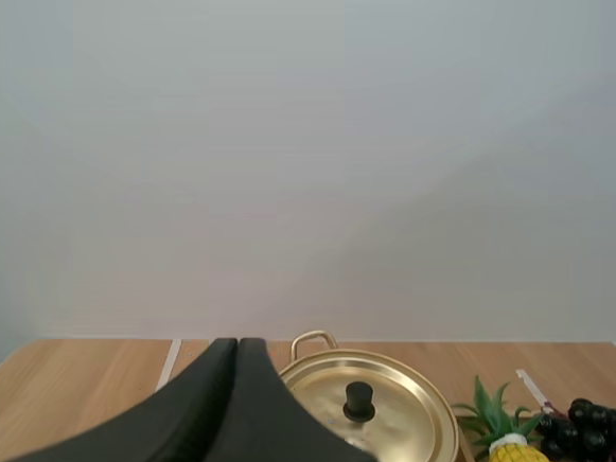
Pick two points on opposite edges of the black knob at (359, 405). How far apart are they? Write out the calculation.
Real size: about 3.3 cm
Endpoints: (359, 381), (359, 421)
Size in the image = 421 - 381 = 40 px
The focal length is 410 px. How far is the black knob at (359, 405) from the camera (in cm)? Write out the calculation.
Distance = focal length * real size / size in the image = 410 * 3.3 / 40 = 33.8 cm
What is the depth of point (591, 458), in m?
0.37
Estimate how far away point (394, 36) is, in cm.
40.8
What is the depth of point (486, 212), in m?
0.49
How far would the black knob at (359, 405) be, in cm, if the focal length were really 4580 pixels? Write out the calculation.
Distance = focal length * real size / size in the image = 4580 * 3.3 / 40 = 377.9 cm
